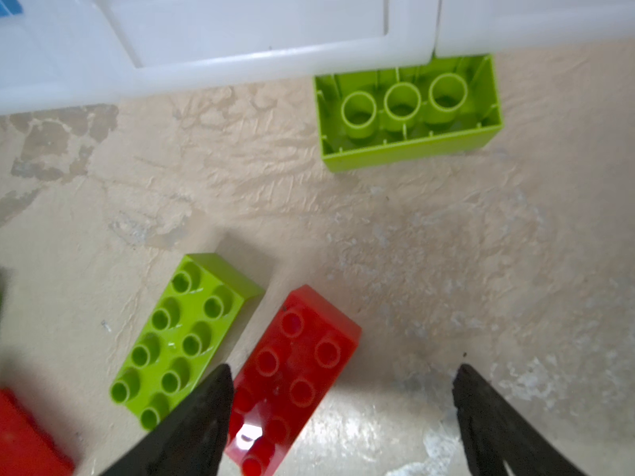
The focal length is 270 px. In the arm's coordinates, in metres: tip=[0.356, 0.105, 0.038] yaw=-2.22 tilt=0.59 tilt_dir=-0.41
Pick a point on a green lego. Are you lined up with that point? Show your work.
Green lego: pixel (395, 114)
Spot straight below the gripper: (350, 364)
Offset right in the picture ≈ 0.021 m
Offset up in the picture ≈ 0.095 m
Picture right, in the arm's axes = (cos(yaw), sin(yaw)) = (cos(-2.22), sin(-2.22)) = (-0.605, -0.797)
Picture up, in the arm's axes = (-sin(yaw), cos(yaw)) = (0.797, -0.605)
Move = offset right × picture right + offset up × picture up = 0.021 × (-0.605, -0.797) + 0.095 × (0.797, -0.605) = (0.063, -0.074) m
New position = tip + move = (0.356, 0.105) + (0.063, -0.074) = (0.419, 0.031) m
Length of the move = √(0.063² + (-0.074)²) = 0.097 m
Lined up (within 0.02 m)? 0.097 ≥ 0.02, so no
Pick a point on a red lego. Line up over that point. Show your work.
Red lego: pixel (305, 348)
Spot straight below the gripper: (350, 364)
Offset right in the picture ≈ -0.013 m
Offset up in the picture ≈ 0.013 m
Picture right, in the arm's axes = (cos(yaw), sin(yaw)) = (cos(-2.22), sin(-2.22)) = (-0.605, -0.797)
Picture up, in the arm's axes = (-sin(yaw), cos(yaw)) = (0.797, -0.605)
Move = offset right × picture right + offset up × picture up = -0.013 × (-0.605, -0.797) + 0.013 × (0.797, -0.605) = (0.018, 0.002) m
New position = tip + move = (0.356, 0.105) + (0.018, 0.002) = (0.374, 0.107) m
Length of the move = √(0.018² + 0.002²) = 0.018 m
Lined up to begin with (within 0.02 m)? 0.018 < 0.02, so yes
